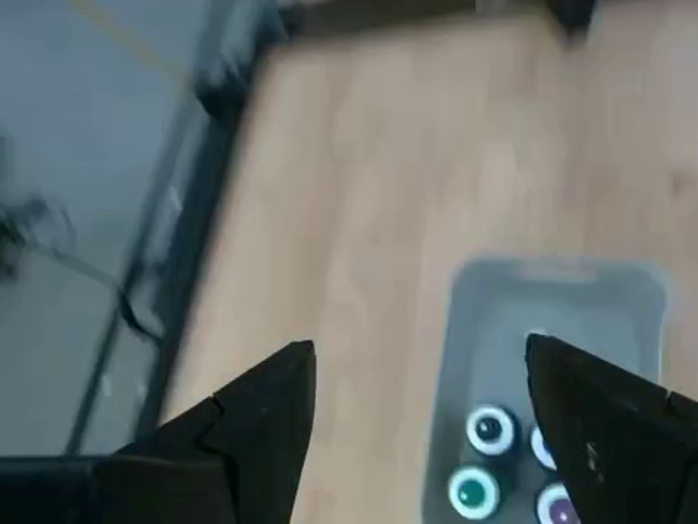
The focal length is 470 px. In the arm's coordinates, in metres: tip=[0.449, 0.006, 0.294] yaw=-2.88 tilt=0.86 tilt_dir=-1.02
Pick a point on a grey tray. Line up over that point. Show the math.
Grey tray: at (592, 300)
Going straight down, the gripper lands at: (501, 441)
Error right in the picture: about 0.077 m
Error up in the picture: about 0.108 m
Picture right, in the arm's axes = (cos(yaw), sin(yaw)) = (cos(-2.88), sin(-2.88)) = (-0.966, -0.259)
Picture up, in the arm's axes = (-sin(yaw), cos(yaw)) = (0.259, -0.966)
Move = error right * picture right + error up * picture up = 0.077 * (-0.966, -0.259) + 0.108 * (0.259, -0.966) = (-0.046, -0.124) m
Target = tip + move = (0.449, 0.006) + (-0.046, -0.124) = (0.403, -0.118) m
Distance to move = sqrt((-0.046)^2 + (-0.124)^2) = 0.132 m
Lined up before the move (within 0.02 m)? 0.132 >= 0.02, so no
